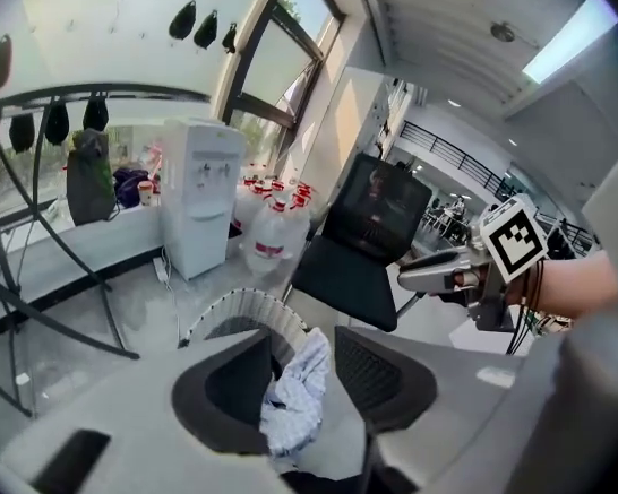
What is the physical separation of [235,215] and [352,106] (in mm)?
1486

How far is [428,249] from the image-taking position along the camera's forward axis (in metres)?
2.844

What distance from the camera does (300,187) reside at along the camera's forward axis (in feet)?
4.986

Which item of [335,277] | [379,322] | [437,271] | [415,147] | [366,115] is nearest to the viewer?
[437,271]

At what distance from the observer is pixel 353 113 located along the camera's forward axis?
1.366 metres

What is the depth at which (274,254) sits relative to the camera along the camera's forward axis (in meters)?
1.103

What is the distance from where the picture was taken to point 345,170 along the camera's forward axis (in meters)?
1.670

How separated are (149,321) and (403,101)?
8146 mm

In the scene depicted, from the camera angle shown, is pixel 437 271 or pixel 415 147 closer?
pixel 437 271

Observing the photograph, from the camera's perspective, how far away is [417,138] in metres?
5.354

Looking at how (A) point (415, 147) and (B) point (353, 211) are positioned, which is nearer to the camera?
(B) point (353, 211)

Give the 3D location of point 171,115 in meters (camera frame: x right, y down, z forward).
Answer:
(-0.847, -0.830, 0.708)

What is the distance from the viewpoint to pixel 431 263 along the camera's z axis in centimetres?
24.1

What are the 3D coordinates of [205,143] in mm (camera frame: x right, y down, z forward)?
(-393, -403, 525)

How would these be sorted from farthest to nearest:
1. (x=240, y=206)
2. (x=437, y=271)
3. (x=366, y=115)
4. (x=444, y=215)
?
(x=444, y=215), (x=366, y=115), (x=240, y=206), (x=437, y=271)

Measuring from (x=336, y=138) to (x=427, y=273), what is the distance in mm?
1738

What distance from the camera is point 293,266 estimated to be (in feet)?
4.482

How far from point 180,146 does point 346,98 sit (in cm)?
161.2

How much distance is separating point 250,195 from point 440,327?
84.73 inches

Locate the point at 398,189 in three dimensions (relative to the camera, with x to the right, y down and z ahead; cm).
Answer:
(48.9, -31.0, 84.4)

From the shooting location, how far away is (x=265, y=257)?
1.084 m

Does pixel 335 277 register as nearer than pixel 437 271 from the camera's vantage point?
No

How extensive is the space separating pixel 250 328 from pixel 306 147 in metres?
1.786
